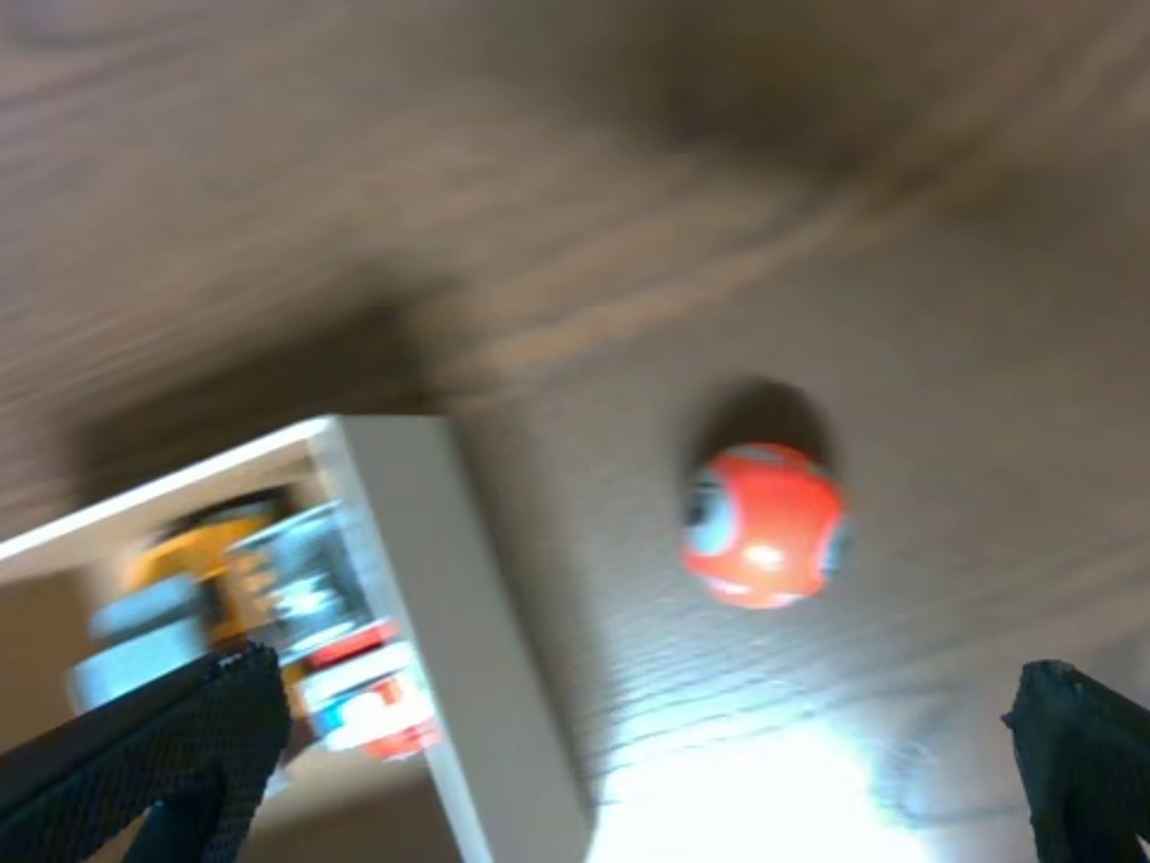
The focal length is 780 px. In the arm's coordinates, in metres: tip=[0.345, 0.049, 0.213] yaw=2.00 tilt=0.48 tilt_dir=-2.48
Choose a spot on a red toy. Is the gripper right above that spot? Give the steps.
Red toy: at (770, 504)
Going straight down, the gripper lands at: (703, 548)
Error right in the image ~ 0.022 m
Error up in the image ~ 0.015 m
Image right, in the arm's axes = (cos(yaw), sin(yaw)) = (cos(2.00), sin(2.00)) = (-0.416, 0.909)
Image up, in the arm's axes = (-sin(yaw), cos(yaw)) = (-0.909, -0.416)
Move = error right * image right + error up * image up = 0.022 * (-0.416, 0.909) + 0.015 * (-0.909, -0.416) = (-0.023, 0.014) m
Target = tip + move = (0.345, 0.049) + (-0.023, 0.014) = (0.322, 0.063) m
Distance to move = sqrt((-0.023)**2 + 0.014**2) = 0.027 m
Lined up (within 0.02 m)? 0.027 >= 0.02, so no
